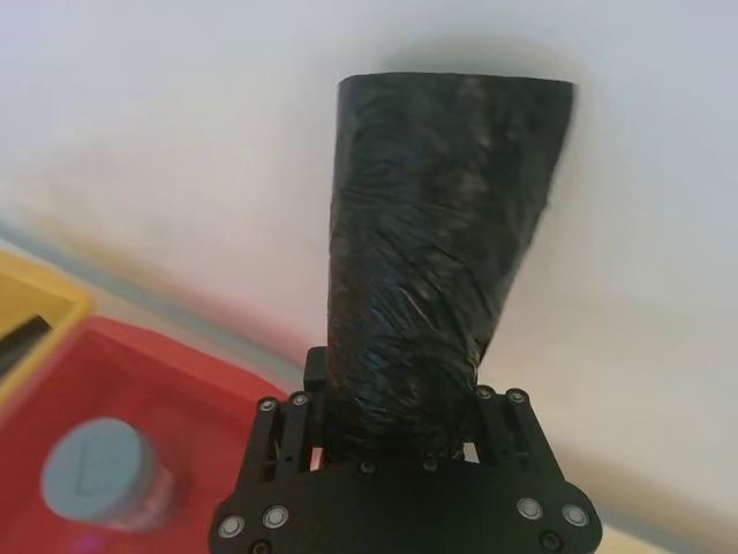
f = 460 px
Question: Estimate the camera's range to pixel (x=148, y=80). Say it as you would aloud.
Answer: nineteen centimetres

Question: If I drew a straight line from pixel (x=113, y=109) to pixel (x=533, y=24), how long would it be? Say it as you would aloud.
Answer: twenty centimetres

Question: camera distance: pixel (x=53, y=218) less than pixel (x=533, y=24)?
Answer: nope

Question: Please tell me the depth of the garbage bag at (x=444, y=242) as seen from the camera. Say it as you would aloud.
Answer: twelve centimetres

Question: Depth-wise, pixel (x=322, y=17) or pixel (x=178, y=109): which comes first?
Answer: pixel (x=322, y=17)

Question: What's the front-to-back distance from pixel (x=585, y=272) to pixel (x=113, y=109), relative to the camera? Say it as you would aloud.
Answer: seven centimetres

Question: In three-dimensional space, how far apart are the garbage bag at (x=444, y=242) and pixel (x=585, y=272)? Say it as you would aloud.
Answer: six centimetres

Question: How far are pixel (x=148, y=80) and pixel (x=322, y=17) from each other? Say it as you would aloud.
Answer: ten centimetres

